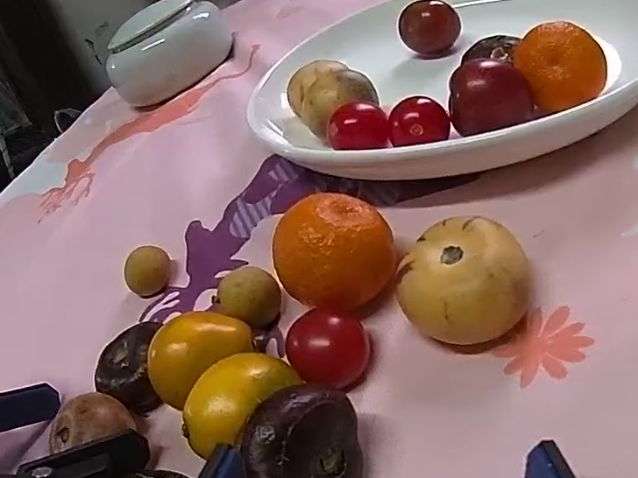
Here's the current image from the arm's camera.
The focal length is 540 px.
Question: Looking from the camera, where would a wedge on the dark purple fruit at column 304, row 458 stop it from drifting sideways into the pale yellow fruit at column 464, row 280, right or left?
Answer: right

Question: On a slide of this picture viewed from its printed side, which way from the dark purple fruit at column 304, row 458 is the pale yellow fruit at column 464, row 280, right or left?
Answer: right

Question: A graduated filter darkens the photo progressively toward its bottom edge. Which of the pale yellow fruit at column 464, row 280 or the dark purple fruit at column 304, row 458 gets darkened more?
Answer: the dark purple fruit

